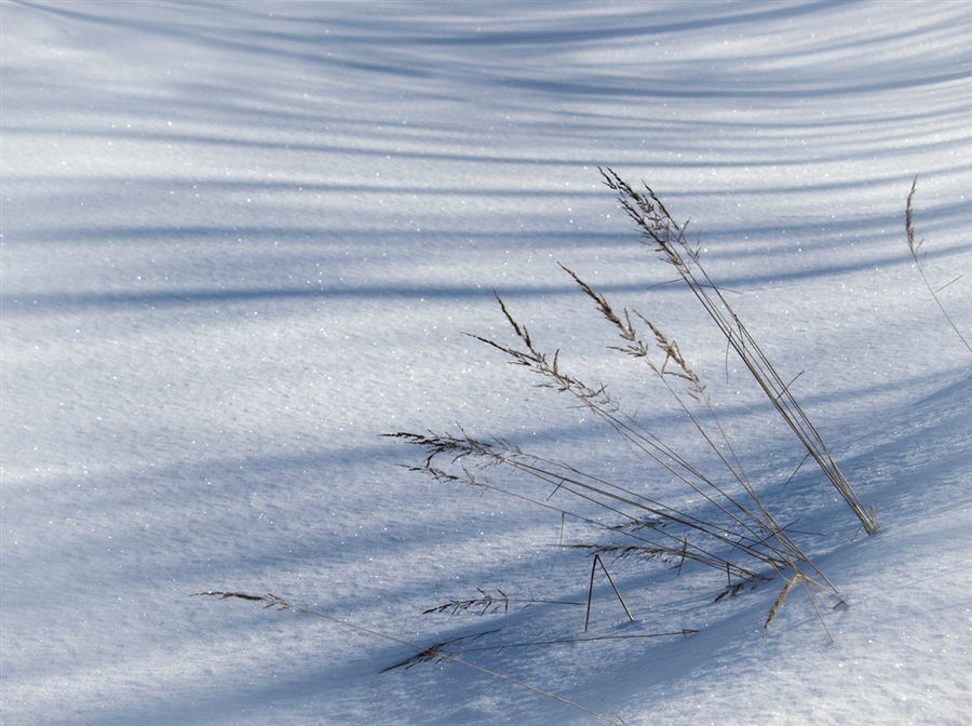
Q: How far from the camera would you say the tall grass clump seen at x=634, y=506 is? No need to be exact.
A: 5 ft
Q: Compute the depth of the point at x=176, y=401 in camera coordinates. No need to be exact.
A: 6 ft
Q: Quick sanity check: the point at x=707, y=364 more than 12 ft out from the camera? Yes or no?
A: No
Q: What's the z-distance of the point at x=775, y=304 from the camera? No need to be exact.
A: 7 ft
